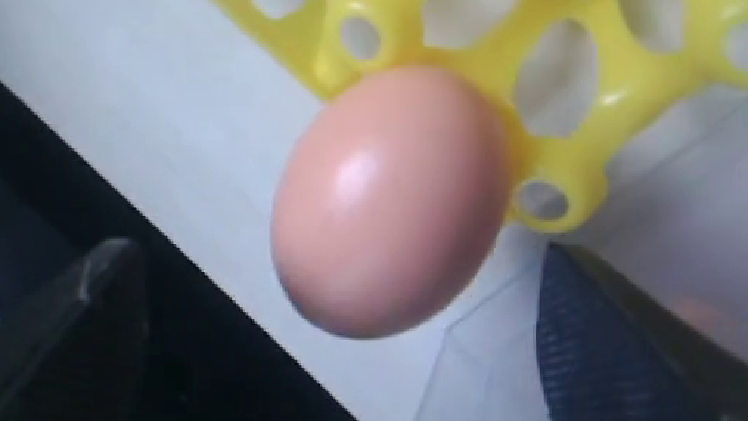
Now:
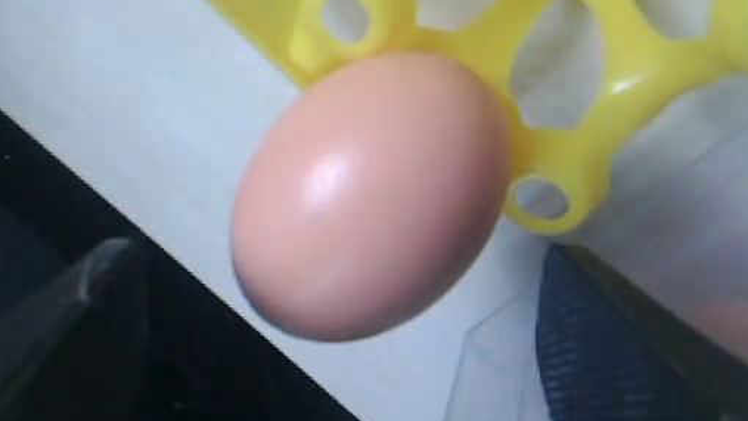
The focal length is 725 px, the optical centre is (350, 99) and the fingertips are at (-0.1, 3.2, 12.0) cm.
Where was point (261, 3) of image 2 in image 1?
[289, 29]
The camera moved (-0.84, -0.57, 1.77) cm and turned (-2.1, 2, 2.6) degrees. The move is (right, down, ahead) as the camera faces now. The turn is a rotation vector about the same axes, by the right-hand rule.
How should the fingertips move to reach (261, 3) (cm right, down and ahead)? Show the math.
Same point in image 1: (289, 29)
Lens distortion: small
With the camera's turn undone = (289, 29) rotated by (2.1, -2, -2.6) degrees = (259, 5)
Shift in x = 259 - 261 = -2 px, too small to triangulate
Depth by eye ≈ 13.8 cm
Right of the camera = (x - centre x) · depth / focal length = (261 - 350) · 13.8 / 725 = -1.7 cm
Down from the camera = (y - centre y) · depth / focal length = (3 - 99) · 13.8 / 725 = -1.8 cm
From the fingertips = (right, down, depth) - fingertips = (-1.7, -1.8, 13.8) - (-0.1, 3.2, 12.0) = (-1.6, -5.0, 1.8) cm
Between the fingers? no
